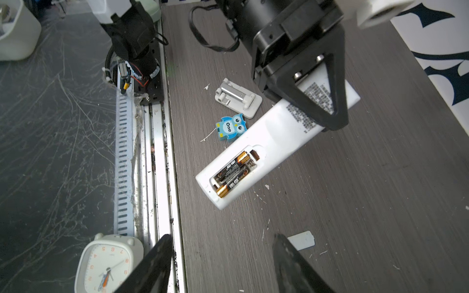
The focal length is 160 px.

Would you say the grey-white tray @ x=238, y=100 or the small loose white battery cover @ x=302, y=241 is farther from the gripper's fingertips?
The grey-white tray.
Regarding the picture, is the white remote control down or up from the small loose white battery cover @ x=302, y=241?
Up.
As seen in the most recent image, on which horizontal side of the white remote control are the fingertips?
Left.
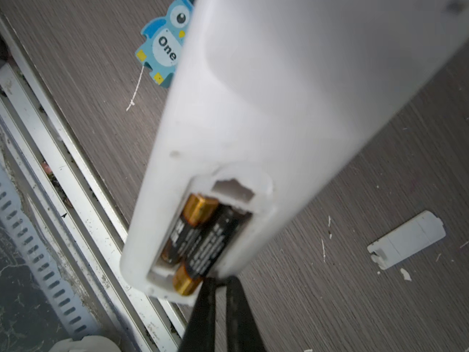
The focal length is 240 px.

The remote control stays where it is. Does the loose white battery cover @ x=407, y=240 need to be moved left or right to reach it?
Left.
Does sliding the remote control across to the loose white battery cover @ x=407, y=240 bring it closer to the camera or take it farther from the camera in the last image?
Farther.
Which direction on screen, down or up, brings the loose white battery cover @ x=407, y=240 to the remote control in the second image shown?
Up.
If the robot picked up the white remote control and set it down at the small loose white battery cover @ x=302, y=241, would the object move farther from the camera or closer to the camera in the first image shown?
Farther.
